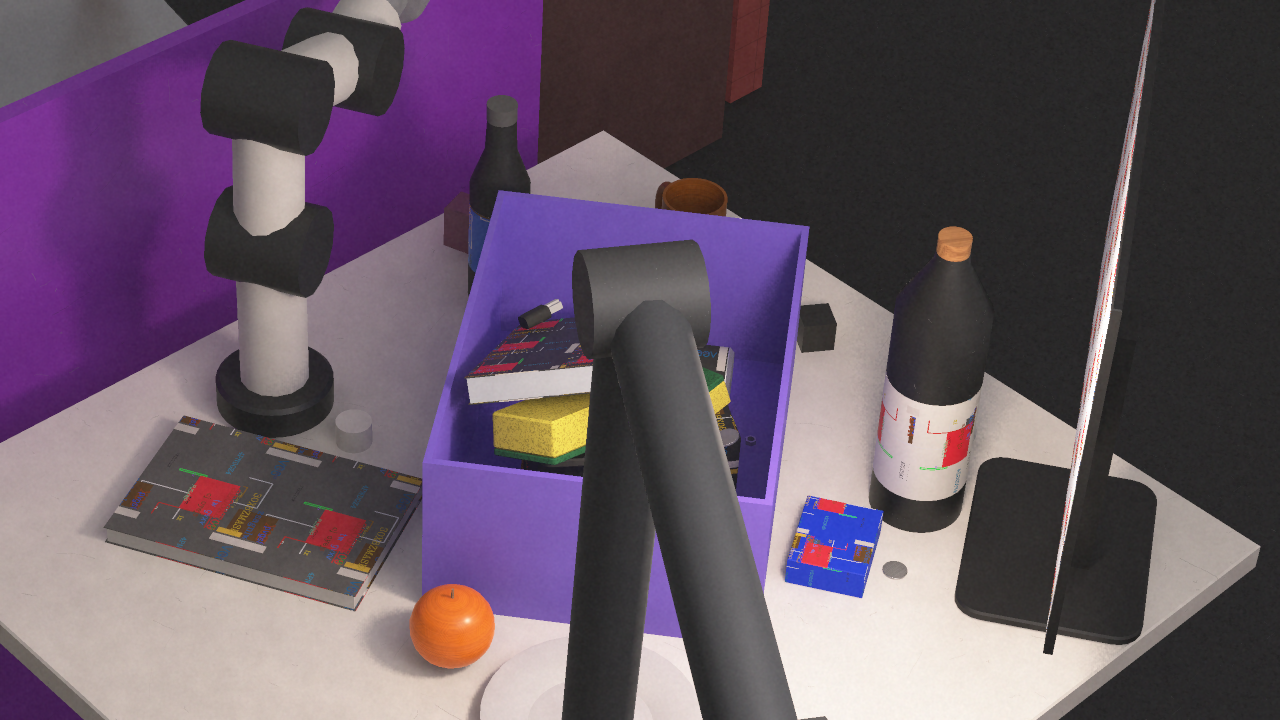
the book at (x=266, y=512) depth value: 2.61 m
3D dist the sponge at (x=542, y=429) to the monitor at (x=1037, y=491): 0.51 m
Euclidean distance the plug at (x=539, y=314) to the book at (x=266, y=512): 0.32 m
the plug at (x=539, y=314) z distance from camera: 2.69 m
the monitor at (x=1037, y=491) depth (from camera): 2.70 m
the sponge at (x=542, y=429) observed depth: 2.48 m
